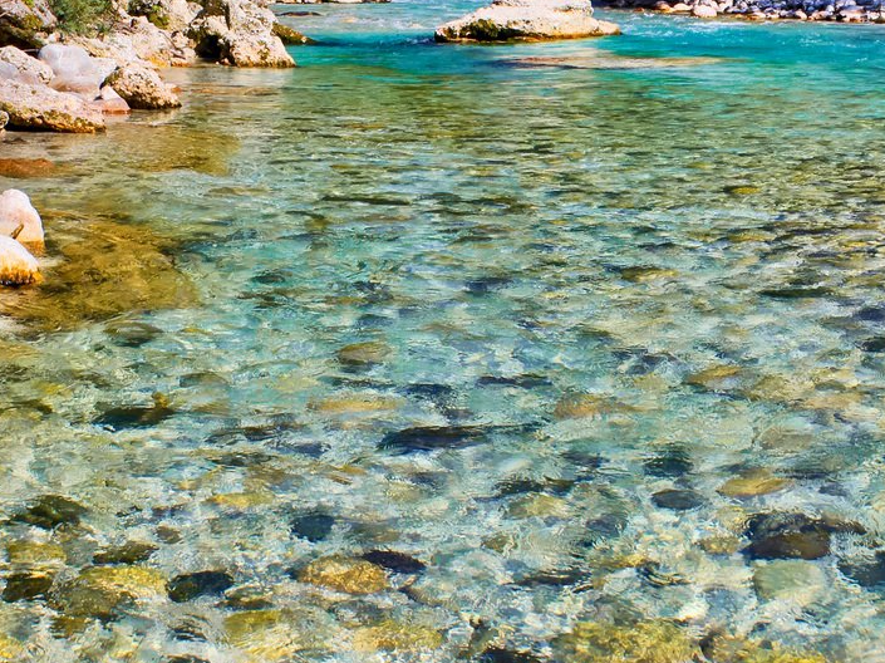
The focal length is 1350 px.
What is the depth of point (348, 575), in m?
3.98
